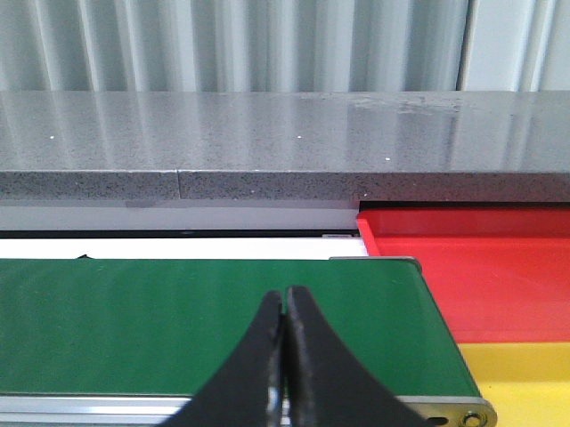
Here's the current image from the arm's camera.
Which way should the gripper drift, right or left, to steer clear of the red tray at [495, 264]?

left

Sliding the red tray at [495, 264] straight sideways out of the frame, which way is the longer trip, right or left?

left

